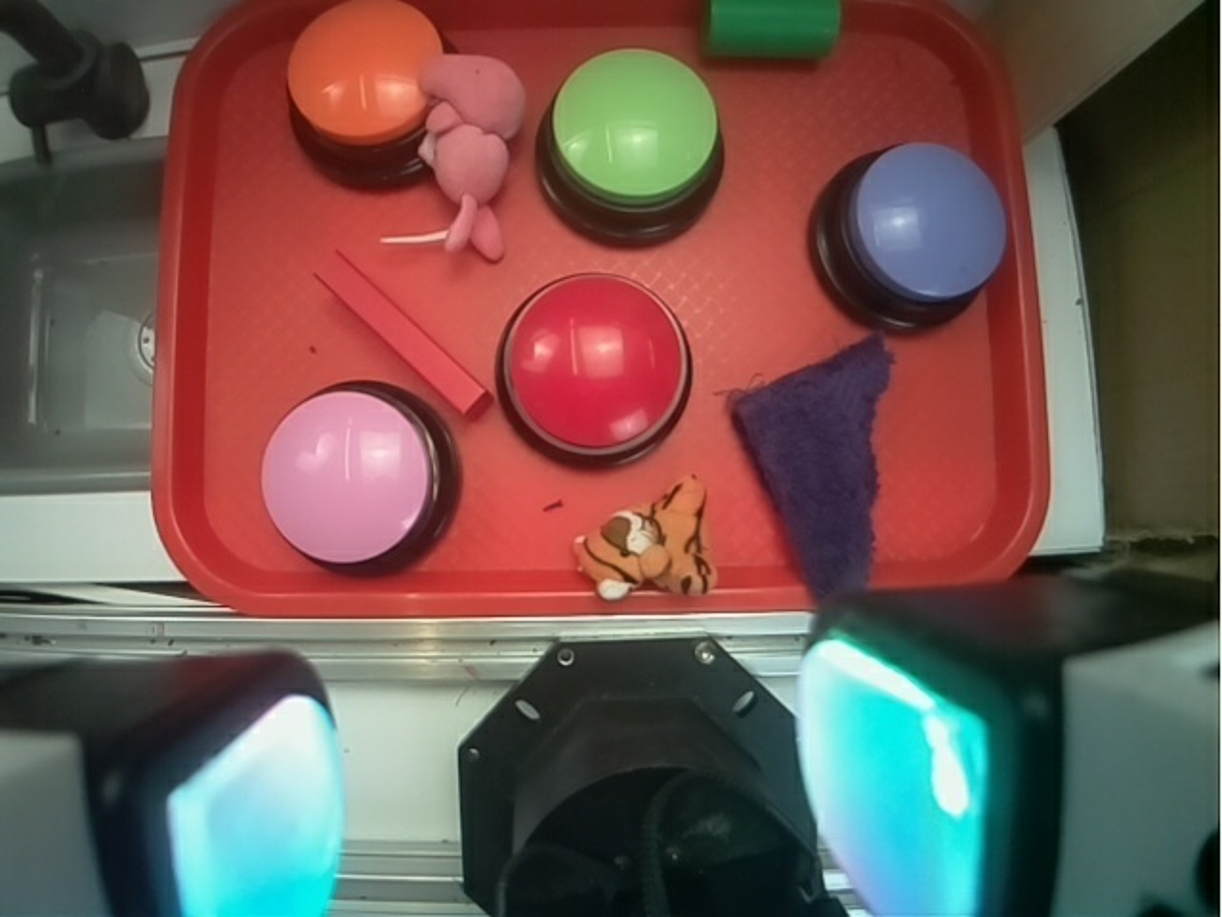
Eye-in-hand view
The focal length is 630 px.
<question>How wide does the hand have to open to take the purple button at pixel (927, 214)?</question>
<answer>around 0.071m</answer>
